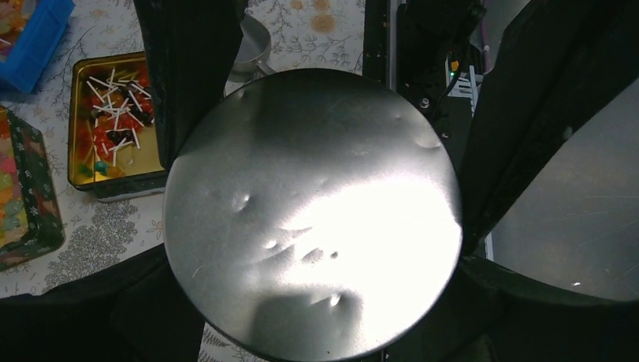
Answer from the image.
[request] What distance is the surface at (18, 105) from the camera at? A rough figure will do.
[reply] About 44 cm
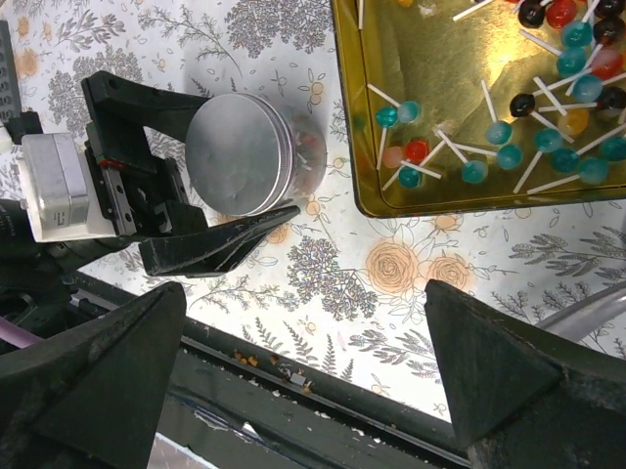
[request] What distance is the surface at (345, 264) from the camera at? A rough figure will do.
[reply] About 34 cm
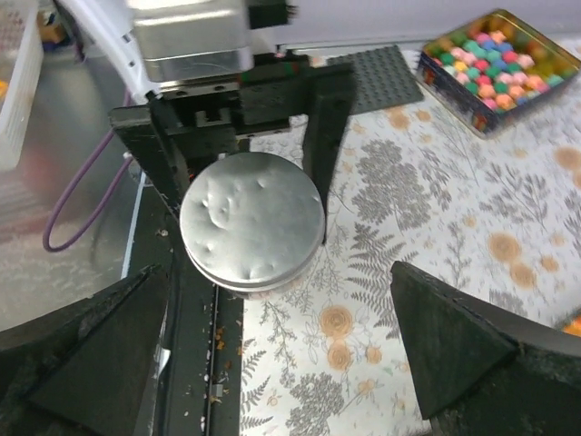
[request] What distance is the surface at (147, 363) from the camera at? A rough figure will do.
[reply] About 13 cm
